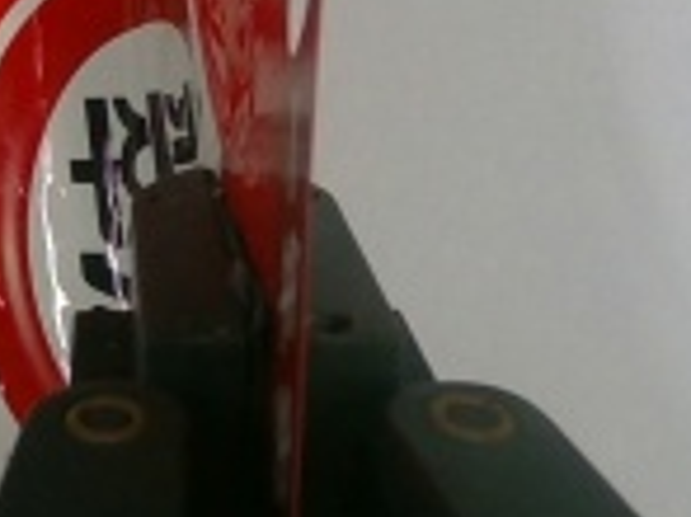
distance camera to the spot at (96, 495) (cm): 6.5
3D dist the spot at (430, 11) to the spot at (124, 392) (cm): 12.7
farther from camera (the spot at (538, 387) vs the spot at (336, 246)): spot at (538, 387)
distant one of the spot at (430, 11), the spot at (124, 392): spot at (430, 11)
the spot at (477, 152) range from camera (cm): 18.6
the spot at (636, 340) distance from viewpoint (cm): 18.9
